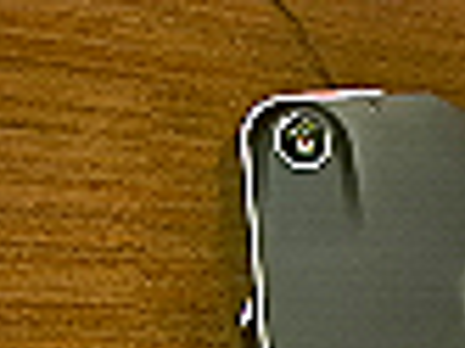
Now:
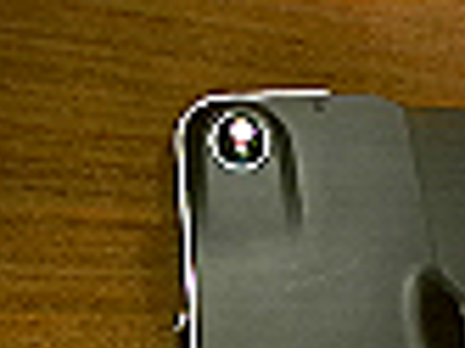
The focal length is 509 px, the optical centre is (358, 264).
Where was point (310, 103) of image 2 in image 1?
[367, 103]
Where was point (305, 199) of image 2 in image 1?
[363, 194]
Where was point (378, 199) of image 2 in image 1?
[434, 195]
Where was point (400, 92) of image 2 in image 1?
[442, 91]
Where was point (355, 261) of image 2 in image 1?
[414, 255]
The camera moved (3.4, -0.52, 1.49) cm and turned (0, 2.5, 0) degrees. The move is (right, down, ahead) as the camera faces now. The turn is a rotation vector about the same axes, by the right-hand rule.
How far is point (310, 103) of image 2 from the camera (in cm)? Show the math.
Same point in image 1: (367, 103)
Lens distortion: small
Without the rotation = (367, 103) rotated by (0, -2.5, 0) degrees = (345, 103)
Parallax in x = 345 - 310 = 35 px
Pixels from centre = 345 - 358 = -13 px
Depth = (focal length * move right - pixels from centre * move ahead) / parallax = (509 * 3.4 - (-13) * 1.49) / 35 = (1730.6 - (-19.37)) / 35 = 1749.97 / 35 = 50.0 cm
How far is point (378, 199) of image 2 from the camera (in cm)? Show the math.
Same point in image 1: (434, 195)
Lens distortion: small
Without the rotation = (434, 195) rotated by (0, -2.5, 0) degrees = (411, 195)
Parallax in x = 411 - 378 = 33 px
Pixels from centre = 411 - 358 = 53 px
Depth = (focal length * move right - pixels from centre * move ahead) / parallax = (509 * 3.4 - 53 * 1.49) / 33 = (1730.6 - 78.97) / 33 = 1651.63 / 33 = 50.0 cm
